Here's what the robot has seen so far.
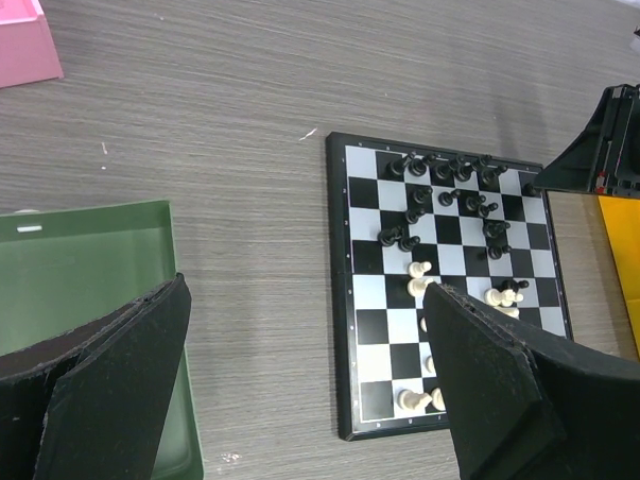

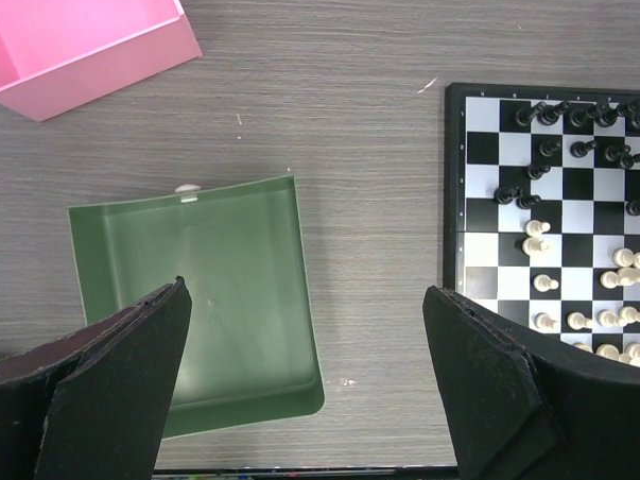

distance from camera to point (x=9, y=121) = 39 cm
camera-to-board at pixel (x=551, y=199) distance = 40 cm
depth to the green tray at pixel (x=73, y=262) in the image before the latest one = 32 cm
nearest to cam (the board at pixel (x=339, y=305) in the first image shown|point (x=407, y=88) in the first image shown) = the board at pixel (x=339, y=305) in the first image shown
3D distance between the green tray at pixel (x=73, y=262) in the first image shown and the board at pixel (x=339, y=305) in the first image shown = 22 cm
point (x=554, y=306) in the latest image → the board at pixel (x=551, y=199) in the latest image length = 10 cm
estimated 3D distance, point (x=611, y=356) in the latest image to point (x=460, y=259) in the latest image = 17 cm
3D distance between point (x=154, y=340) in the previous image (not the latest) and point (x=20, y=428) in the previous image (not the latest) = 5 cm
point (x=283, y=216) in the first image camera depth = 39 cm
